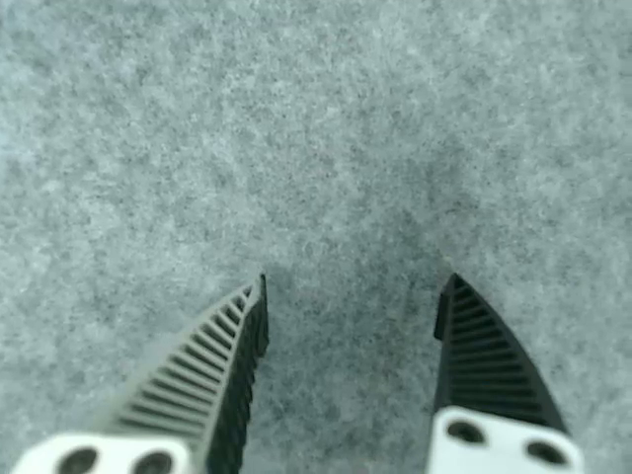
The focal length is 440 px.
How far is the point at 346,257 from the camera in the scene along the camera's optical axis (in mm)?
119

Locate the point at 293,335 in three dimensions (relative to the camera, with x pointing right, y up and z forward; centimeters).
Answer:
(-0.6, -2.5, 11.9)

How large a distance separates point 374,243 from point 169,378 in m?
0.062

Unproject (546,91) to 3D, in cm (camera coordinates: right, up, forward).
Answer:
(6.6, 4.3, 12.8)

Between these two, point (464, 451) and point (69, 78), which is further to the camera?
point (69, 78)

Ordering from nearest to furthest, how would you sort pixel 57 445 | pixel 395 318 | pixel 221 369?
pixel 57 445 < pixel 221 369 < pixel 395 318

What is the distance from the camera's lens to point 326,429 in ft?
0.406

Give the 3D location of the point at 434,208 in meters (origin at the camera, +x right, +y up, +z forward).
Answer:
(0.033, 0.009, 0.123)

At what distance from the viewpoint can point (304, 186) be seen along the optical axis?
0.115 meters

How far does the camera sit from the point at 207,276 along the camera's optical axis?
11.2cm

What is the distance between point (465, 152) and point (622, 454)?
4.54 inches

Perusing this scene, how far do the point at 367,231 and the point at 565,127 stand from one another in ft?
0.220

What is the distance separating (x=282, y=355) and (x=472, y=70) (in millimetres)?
92

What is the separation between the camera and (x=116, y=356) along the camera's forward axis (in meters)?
0.109

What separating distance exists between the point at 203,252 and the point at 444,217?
0.066 meters

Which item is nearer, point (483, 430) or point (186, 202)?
point (483, 430)

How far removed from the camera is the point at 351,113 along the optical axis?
0.115 m

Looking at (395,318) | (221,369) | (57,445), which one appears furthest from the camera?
(395,318)

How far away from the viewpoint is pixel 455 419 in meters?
0.076

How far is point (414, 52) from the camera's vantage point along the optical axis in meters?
0.117

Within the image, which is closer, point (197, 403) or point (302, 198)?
point (197, 403)

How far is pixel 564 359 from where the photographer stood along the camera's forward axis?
138 mm

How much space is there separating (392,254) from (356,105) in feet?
0.133
